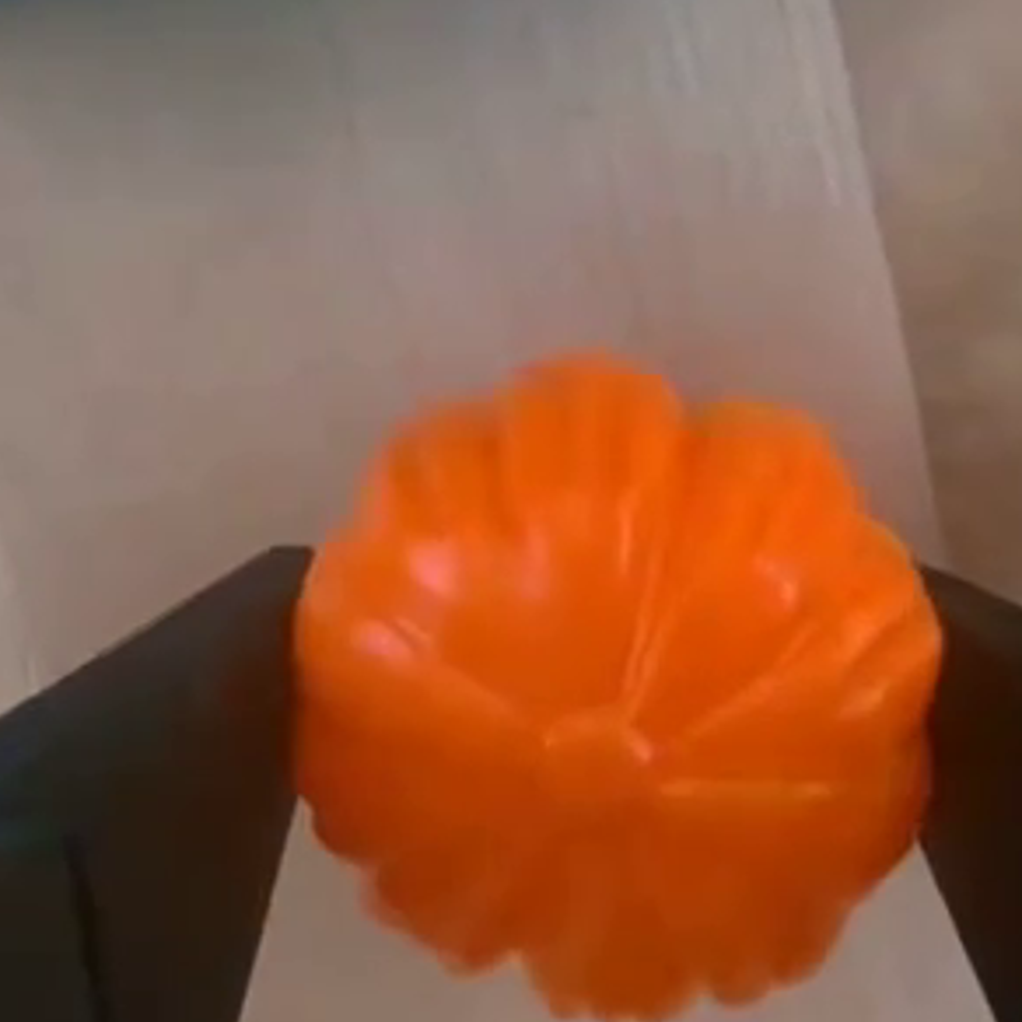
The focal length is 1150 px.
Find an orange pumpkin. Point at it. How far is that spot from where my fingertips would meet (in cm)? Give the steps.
Where the fingertips would meet: at (597, 637), depth ≈ 10.9 cm
Orange pumpkin: at (614, 733), depth ≈ 8.0 cm
Ahead = object depth − fingertip depth = 8.0 − 10.9 = -2.9 cm
Right of the fingertips ≈ -0.2 cm
Down from the fingertips ≈ 0.2 cm
Distance = √(ahead² + right² + down²) = √((-2.9)² + (-0.2)² + 0.2²) = 2.9 cm
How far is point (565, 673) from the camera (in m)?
0.082
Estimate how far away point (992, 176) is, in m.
0.105
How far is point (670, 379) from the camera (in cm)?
11.1
